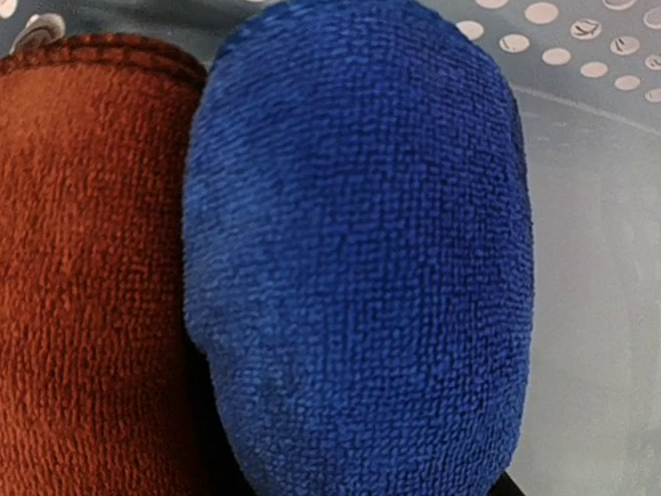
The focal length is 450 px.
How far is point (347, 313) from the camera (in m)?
0.049
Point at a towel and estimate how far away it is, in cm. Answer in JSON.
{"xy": [79, 387], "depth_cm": 5.1}
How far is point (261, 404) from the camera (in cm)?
5.2
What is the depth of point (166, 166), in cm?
6.3
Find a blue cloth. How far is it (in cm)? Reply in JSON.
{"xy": [359, 225], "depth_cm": 5.0}
